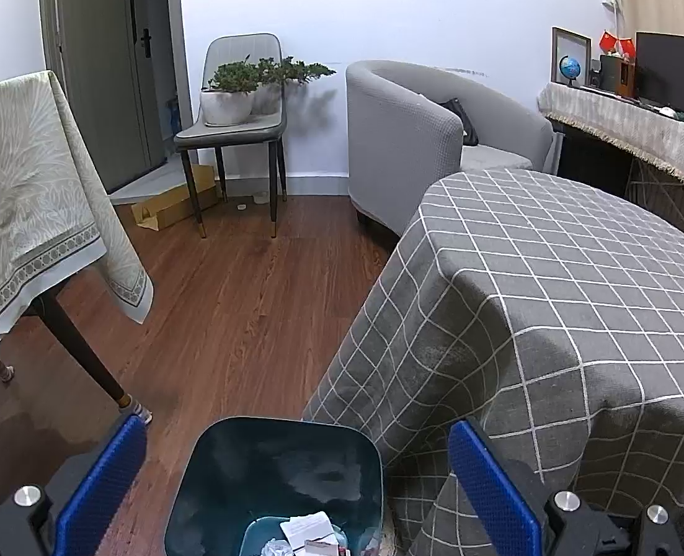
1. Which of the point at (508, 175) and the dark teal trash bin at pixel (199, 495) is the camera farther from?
The point at (508, 175).
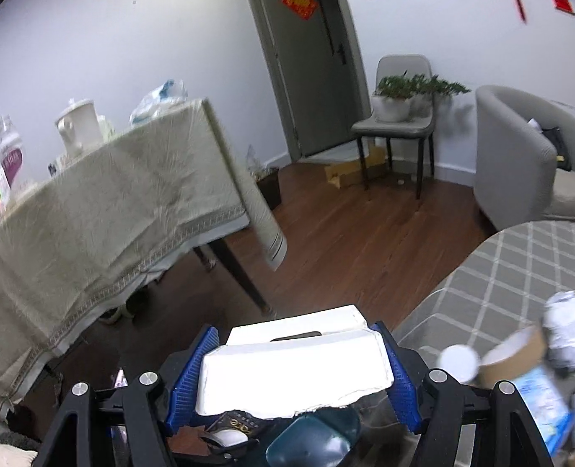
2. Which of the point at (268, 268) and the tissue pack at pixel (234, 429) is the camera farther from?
The point at (268, 268).
